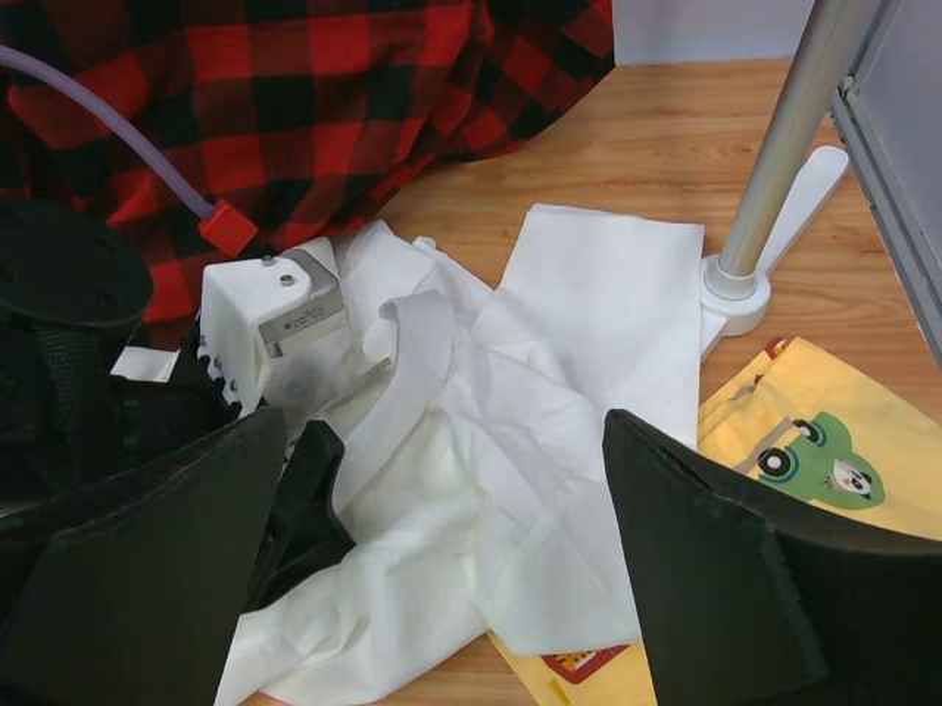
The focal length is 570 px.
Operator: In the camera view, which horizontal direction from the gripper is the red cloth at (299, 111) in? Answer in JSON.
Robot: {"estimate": "left"}
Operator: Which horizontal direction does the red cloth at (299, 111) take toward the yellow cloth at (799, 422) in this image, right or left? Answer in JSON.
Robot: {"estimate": "right"}
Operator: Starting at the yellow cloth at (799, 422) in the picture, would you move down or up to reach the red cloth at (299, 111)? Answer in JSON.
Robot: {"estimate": "up"}
